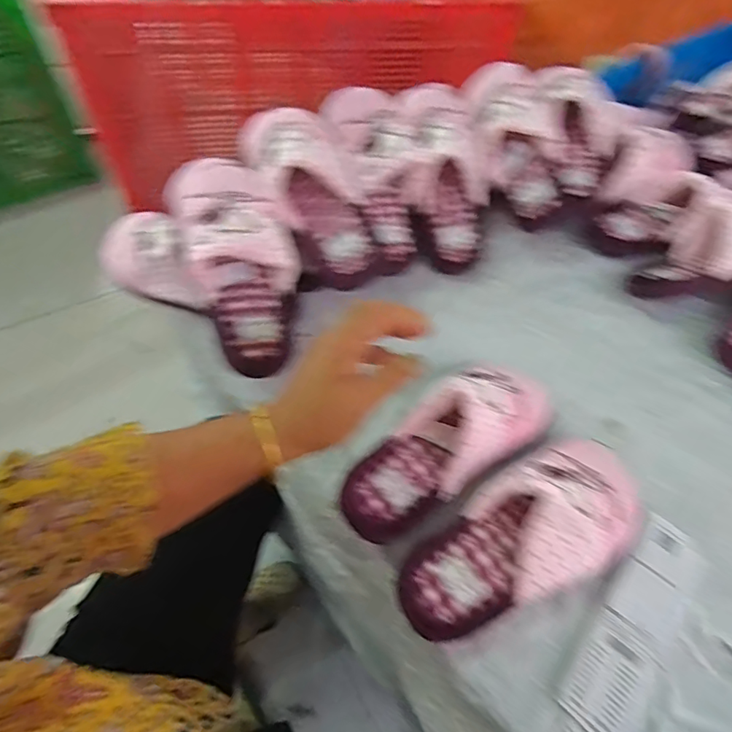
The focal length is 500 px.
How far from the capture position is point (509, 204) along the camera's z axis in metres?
0.64

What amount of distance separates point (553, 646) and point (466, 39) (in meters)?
1.33

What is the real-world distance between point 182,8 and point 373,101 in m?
0.79

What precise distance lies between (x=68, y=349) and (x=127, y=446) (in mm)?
948

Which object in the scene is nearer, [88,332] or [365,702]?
[365,702]

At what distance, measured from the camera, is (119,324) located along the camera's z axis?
3.693ft

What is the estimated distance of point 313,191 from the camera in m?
0.56

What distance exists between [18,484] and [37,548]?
4.0 cm

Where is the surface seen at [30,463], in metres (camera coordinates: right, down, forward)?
(-0.210, 0.061, 0.314)

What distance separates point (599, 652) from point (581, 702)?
40 millimetres

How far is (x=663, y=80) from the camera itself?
0.99 metres

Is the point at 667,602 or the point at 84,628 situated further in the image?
the point at 84,628

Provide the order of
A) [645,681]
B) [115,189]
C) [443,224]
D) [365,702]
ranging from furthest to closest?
[115,189], [365,702], [443,224], [645,681]

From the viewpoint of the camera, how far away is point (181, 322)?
1.16 metres

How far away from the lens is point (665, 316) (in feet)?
1.91

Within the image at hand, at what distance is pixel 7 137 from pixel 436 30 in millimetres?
1105

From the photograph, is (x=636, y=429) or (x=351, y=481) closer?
(x=351, y=481)

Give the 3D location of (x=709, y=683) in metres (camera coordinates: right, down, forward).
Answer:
(0.267, 0.247, 0.391)

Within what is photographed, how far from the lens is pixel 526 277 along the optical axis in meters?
0.63

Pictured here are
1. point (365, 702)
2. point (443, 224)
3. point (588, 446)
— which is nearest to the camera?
point (588, 446)

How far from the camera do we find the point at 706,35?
3.638ft

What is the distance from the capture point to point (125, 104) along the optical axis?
130.3 cm

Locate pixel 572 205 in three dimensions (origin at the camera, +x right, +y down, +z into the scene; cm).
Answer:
(26.7, -20.7, 64.8)
